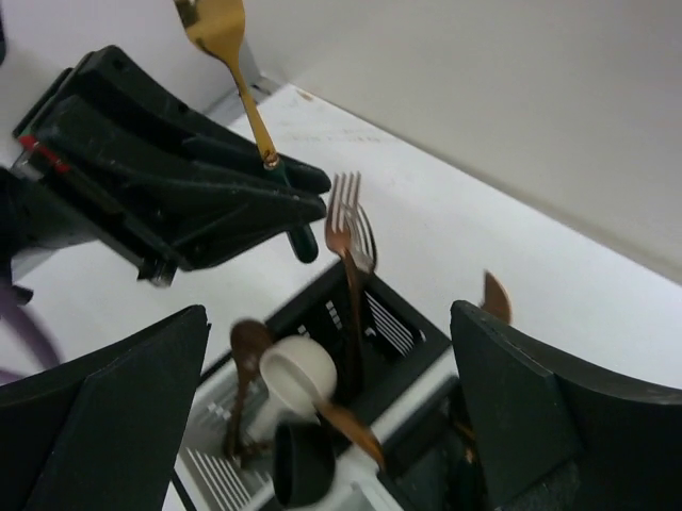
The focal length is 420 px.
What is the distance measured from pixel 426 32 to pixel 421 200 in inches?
7.07

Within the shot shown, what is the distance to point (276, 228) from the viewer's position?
221 millimetres

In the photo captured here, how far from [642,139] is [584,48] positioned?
87 millimetres

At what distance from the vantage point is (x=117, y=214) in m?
0.200

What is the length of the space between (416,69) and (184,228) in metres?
0.354

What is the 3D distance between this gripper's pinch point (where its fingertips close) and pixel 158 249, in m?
0.114

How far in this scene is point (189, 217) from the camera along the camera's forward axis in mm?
213

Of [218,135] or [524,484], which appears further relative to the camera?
[218,135]

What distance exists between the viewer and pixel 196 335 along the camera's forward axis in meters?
0.137

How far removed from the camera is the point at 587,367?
0.086 metres

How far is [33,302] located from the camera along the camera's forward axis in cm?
53.7

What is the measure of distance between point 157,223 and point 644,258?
17.29 inches

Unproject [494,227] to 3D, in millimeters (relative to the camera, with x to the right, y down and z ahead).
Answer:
(168, -34, 464)

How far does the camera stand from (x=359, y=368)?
31.8cm

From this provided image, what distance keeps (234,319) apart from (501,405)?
397 millimetres

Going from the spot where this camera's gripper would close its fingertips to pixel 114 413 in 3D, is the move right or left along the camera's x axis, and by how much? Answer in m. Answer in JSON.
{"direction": "left", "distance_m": 0.043}

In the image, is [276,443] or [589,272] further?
[589,272]

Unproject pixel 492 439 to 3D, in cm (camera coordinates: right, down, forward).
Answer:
(3.9, 4.7, 10.8)

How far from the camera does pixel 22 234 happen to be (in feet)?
0.729

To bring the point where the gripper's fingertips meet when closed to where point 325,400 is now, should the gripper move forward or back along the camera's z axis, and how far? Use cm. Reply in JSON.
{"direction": "forward", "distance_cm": 8.1}

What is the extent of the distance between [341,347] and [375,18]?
0.351 meters

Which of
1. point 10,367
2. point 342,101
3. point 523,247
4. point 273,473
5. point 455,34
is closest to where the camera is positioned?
point 273,473

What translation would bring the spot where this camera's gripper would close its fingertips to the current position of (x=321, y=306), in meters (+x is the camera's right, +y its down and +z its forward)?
(-0.011, 0.016, 0.166)

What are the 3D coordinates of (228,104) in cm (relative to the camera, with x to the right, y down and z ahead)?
(-19.8, -26.6, 72.6)

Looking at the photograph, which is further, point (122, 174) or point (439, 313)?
point (439, 313)

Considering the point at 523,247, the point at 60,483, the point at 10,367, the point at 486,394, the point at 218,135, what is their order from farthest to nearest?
the point at 10,367 > the point at 523,247 > the point at 218,135 > the point at 486,394 > the point at 60,483

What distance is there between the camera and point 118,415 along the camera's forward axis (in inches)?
3.56
